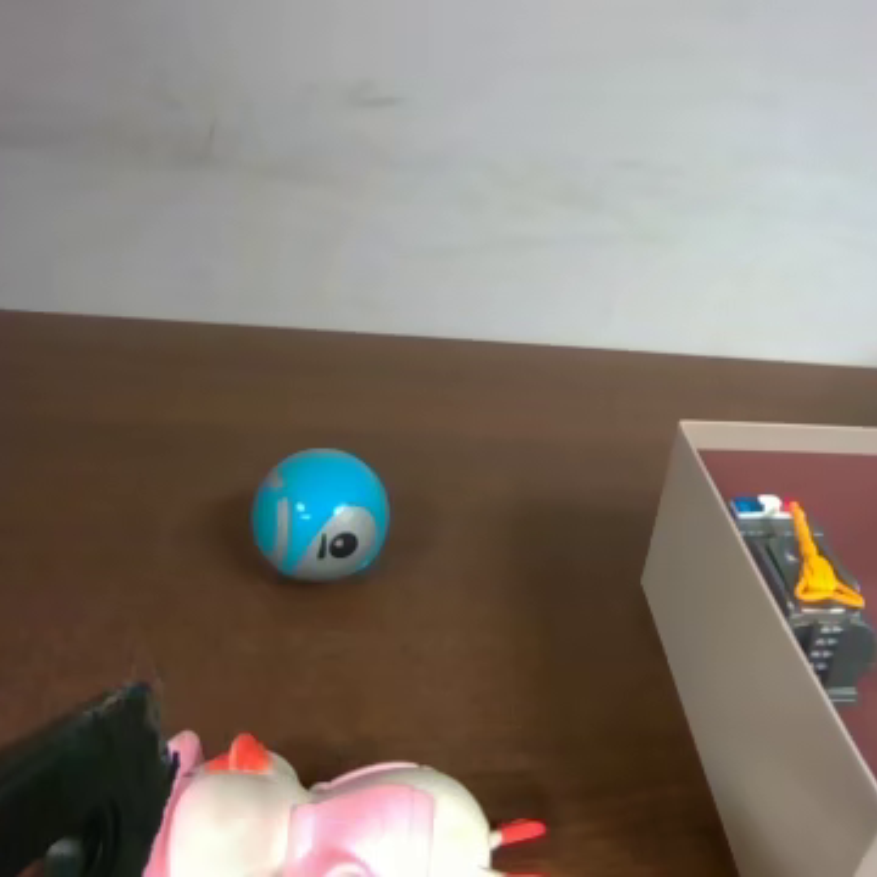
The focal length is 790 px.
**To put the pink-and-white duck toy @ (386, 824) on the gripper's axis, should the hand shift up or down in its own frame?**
The gripper should go down.

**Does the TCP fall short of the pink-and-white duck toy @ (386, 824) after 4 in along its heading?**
No

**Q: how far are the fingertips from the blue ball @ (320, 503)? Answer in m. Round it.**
About 0.26 m straight-line.

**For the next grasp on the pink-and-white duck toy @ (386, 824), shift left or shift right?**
Left, judging by the image.

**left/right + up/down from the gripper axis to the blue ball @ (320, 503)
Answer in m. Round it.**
Go 0.10 m to the left and 0.10 m down.

